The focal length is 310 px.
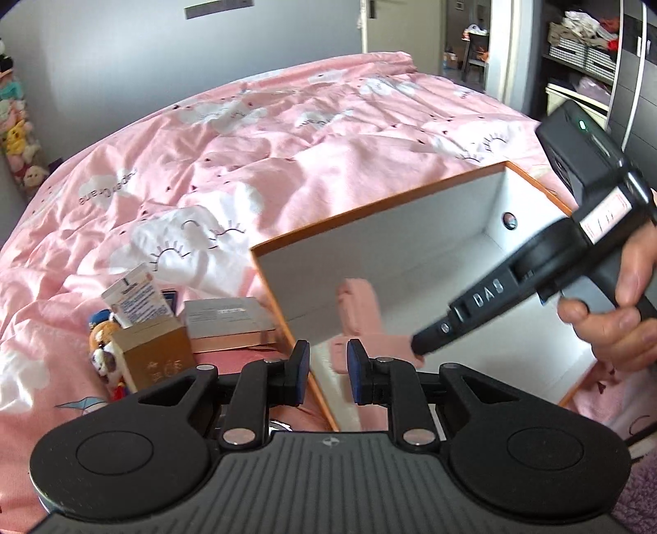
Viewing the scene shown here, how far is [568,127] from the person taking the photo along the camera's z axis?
11.9cm

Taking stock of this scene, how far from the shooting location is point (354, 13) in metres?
1.575

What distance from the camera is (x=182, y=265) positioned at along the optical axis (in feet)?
1.182

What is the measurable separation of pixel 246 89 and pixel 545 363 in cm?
121.1

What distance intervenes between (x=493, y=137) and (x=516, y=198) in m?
0.271

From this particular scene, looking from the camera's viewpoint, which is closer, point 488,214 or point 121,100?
point 488,214

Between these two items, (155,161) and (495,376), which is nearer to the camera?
(495,376)

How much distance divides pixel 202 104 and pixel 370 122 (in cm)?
48.0

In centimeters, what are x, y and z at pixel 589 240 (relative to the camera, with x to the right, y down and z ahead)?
(11.9, -1.5, 10.3)

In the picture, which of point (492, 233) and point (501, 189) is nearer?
point (501, 189)

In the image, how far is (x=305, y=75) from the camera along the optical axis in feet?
3.425

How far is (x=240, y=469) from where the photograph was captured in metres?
0.049

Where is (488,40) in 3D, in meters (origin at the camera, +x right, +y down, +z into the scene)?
(2.137, -3.153, 2.794)

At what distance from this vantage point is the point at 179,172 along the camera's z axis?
0.526 meters

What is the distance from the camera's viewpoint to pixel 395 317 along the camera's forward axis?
1.026 ft

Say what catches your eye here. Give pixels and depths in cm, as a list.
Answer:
- orange-edged white box (411, 255): 33.1 cm
- pink quilt (288, 136): 59.1 cm

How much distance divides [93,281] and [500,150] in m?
0.692

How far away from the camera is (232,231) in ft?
1.295
